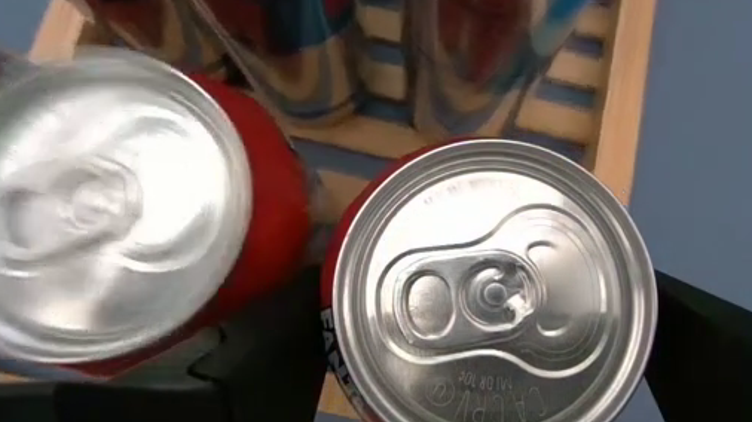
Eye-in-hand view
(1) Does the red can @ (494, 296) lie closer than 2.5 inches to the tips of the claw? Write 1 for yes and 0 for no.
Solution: 1
